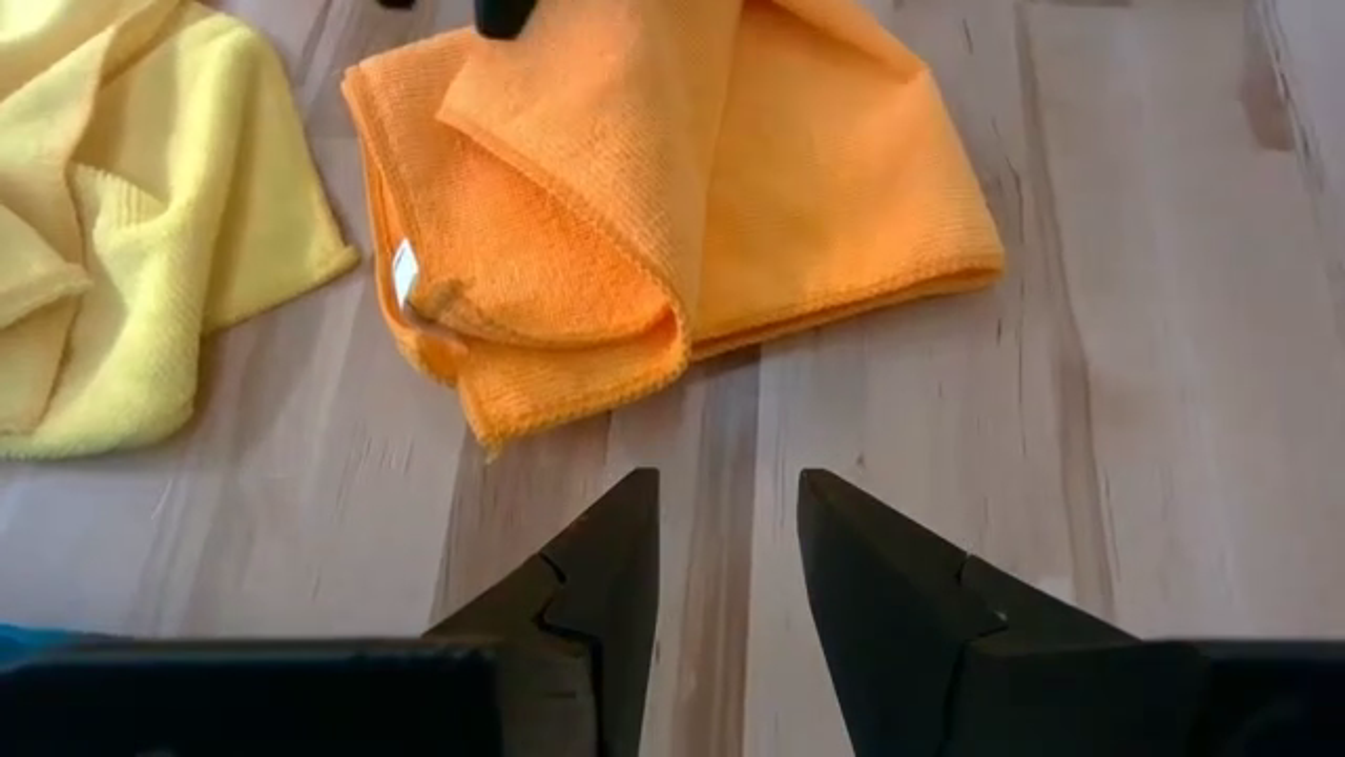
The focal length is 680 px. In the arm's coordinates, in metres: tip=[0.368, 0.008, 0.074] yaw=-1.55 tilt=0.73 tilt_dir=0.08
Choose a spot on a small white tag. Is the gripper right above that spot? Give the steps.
Small white tag: pixel (406, 268)
Where the gripper would land: (731, 567)
Offset right in the image ≈ -0.091 m
Offset up in the image ≈ 0.081 m
Image right, in the arm's axes = (cos(yaw), sin(yaw)) = (cos(-1.55), sin(-1.55)) = (0.021, -1.000)
Image up, in the arm's axes = (-sin(yaw), cos(yaw)) = (1.000, 0.021)
Move = offset right * image right + offset up * image up = -0.091 * (0.021, -1.000) + 0.081 * (1.000, 0.021) = (0.079, 0.093) m
New position = tip + move = (0.368, 0.008) + (0.079, 0.093) = (0.447, 0.101) m
Length of the move = sqrt(0.079^2 + 0.093^2) = 0.122 m
Lined up (within 0.02 m)? 0.122 >= 0.02, so no
